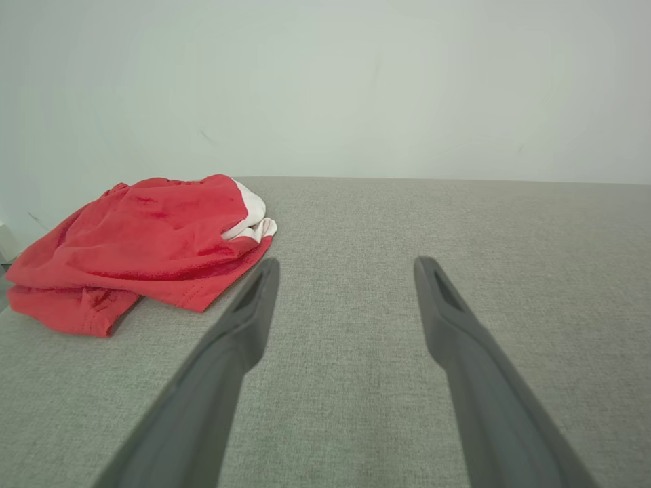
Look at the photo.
Of the point at 409,370 and the point at 203,306, the camera is farther from the point at 203,306.
The segment joining the point at 180,131 and the point at 203,306 has a length of 512 millimetres.
The point at 428,228 and the point at 517,270 are 92 millimetres apart.
The vector from the point at 243,456 to the point at 29,470 has a length of 115 millimetres.
Comparing the point at 180,131 and the point at 428,228, the smaller distance from the camera belongs to the point at 428,228.
The camera is separated from the point at 517,270 by 260 millimetres.
The distance from the camera to the point at 243,456 is 169 millimetres.
